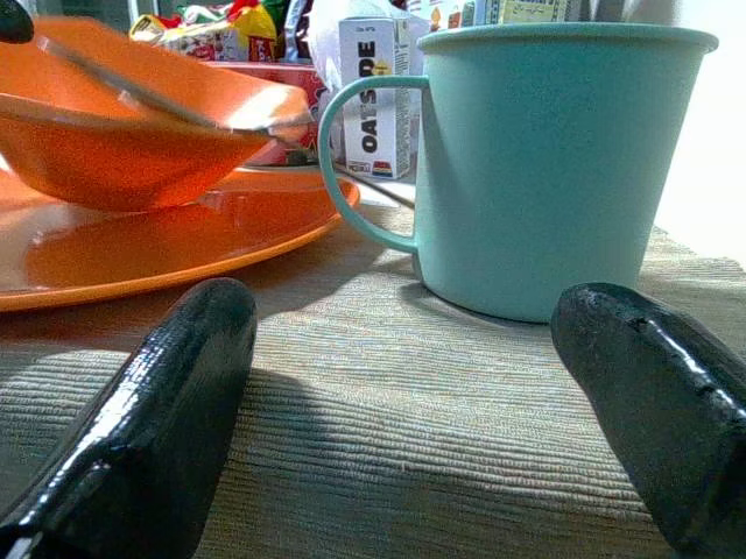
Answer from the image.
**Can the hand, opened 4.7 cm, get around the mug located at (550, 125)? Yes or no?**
no

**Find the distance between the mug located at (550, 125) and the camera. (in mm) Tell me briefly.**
The range from the camera to the mug located at (550, 125) is 124 mm.

